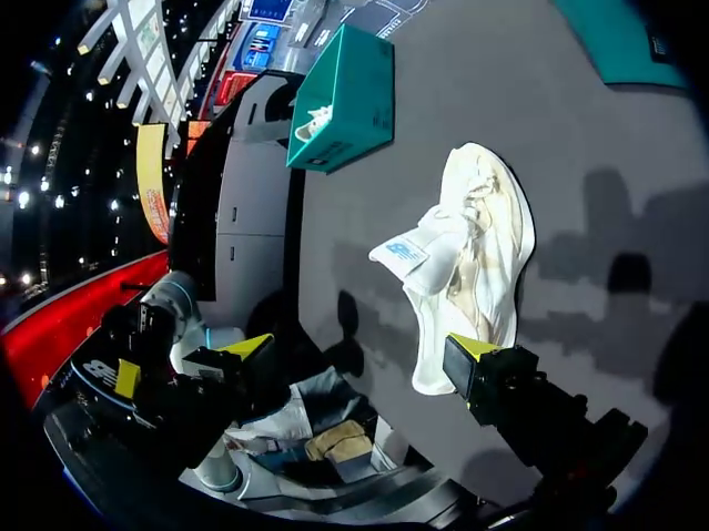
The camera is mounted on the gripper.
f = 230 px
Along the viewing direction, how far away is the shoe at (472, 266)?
About 0.193 metres from the camera.

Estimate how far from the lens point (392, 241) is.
Approximately 0.196 metres.

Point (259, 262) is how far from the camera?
Somewhere near 2.484 metres.

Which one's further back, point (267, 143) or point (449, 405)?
I'd go with point (267, 143).

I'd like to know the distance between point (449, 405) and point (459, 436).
Just about 0.063 metres.

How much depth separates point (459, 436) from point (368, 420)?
1.331 metres farther.

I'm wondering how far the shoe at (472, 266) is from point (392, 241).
Straight line: 0.077 metres.

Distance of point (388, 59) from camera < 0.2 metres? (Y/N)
N

